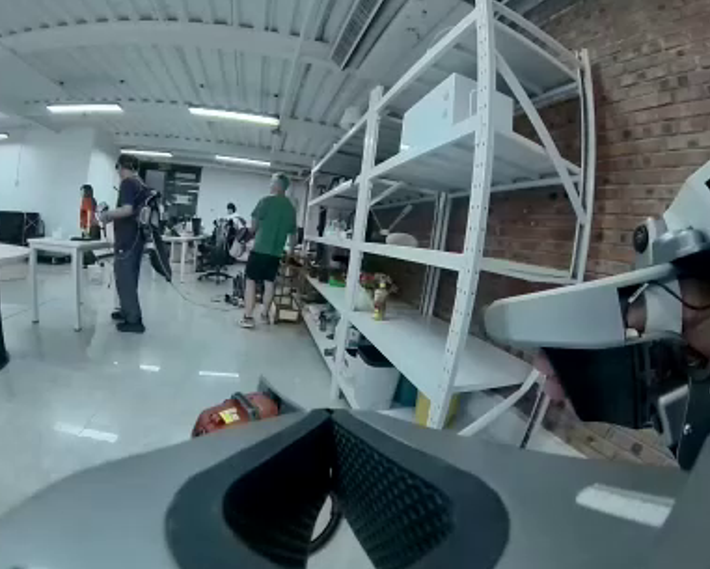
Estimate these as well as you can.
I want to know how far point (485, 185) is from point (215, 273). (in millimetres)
Approx. 5195 millimetres.
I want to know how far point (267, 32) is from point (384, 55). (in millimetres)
Approx. 1119 millimetres.
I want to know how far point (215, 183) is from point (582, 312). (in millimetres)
Approx. 6141 millimetres.
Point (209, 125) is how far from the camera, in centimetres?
Approx. 434.8 centimetres.
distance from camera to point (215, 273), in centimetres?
Approx. 495.8 centimetres.
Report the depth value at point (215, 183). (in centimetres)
Approx. 509.7 centimetres.
